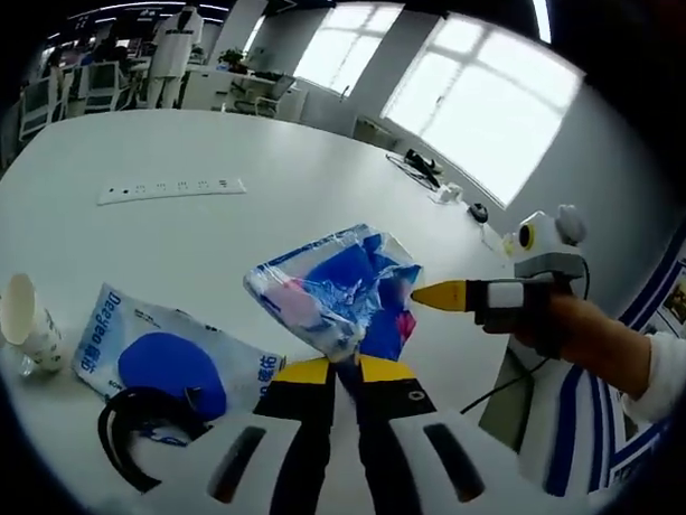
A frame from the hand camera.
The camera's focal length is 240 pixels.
Question: What's nearer the camera in this picture, the white power strip at (x=172, y=189) or the spot at (x=216, y=83)?
Answer: the white power strip at (x=172, y=189)

Question: Where along the depth axis is the white table at (x=260, y=222), counting from the camera, in m?
Answer: 0.4 m

Question: Camera distance of the spot at (x=459, y=103), in m?
Answer: 1.9 m

Question: Where along the depth axis is the spot at (x=356, y=453), counting from the camera, in m?
Answer: 0.2 m

Question: What's the straight distance from the spot at (x=356, y=453) over to the spot at (x=216, y=83), in m?
Answer: 3.4 m

Question: The spot at (x=416, y=140) — depth, in m?
Answer: 2.2 m

Question: Tell me the distance between the camera and the spot at (x=451, y=146). Use m.
Answer: 2.0 m

